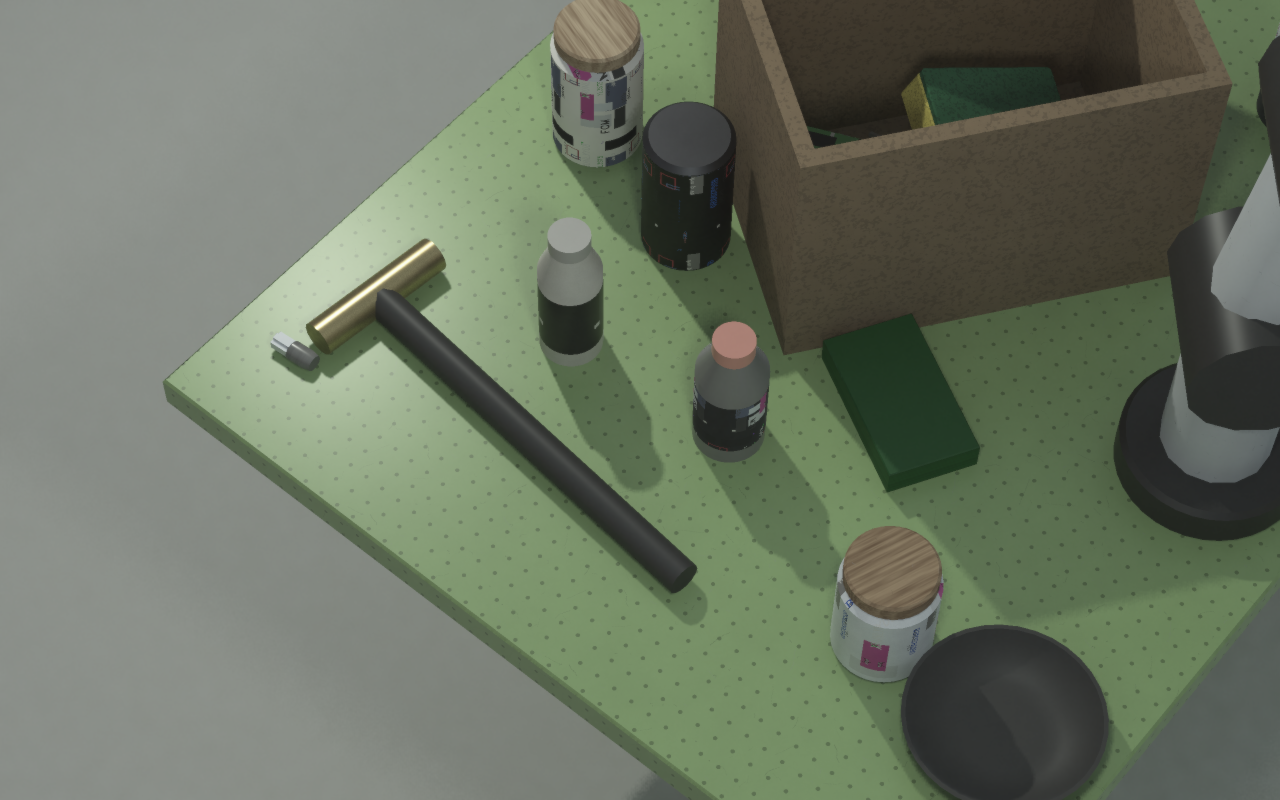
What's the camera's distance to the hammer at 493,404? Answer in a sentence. Its depth is about 2.04 m.
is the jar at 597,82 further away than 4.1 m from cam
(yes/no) No
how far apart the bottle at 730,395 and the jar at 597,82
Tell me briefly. 0.27 m or so.
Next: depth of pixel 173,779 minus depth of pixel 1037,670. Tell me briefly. 0.64 m farther.
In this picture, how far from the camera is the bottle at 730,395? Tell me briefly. Roughly 1.98 m.
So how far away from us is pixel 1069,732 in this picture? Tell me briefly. About 1.93 m.
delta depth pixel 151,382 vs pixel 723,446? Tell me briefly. About 0.79 m further away.
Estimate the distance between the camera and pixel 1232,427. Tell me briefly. Somewhere near 1.91 m.
